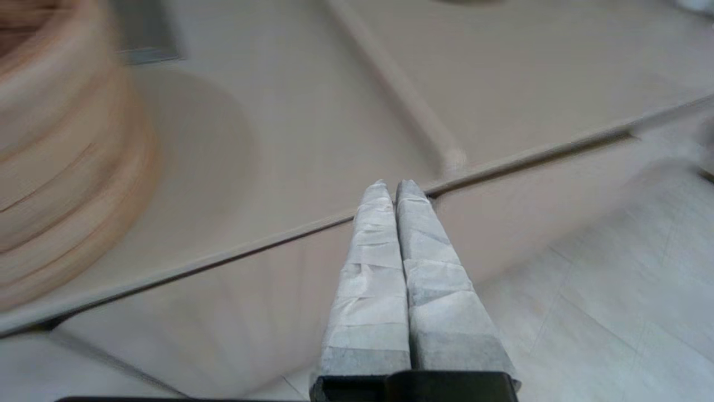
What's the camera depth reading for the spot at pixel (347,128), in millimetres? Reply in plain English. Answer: Its depth is about 448 mm.
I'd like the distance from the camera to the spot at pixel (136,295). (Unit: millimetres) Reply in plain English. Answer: Depth: 314 mm.
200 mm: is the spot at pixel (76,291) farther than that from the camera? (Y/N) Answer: Y
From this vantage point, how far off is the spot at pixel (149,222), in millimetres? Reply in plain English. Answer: Close to 334 mm.
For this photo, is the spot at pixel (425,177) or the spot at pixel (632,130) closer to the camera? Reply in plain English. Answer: That would be the spot at pixel (425,177).
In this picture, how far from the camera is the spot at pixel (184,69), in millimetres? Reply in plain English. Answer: 457 mm.
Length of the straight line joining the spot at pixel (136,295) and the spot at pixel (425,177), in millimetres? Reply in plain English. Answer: It comes to 316 mm.
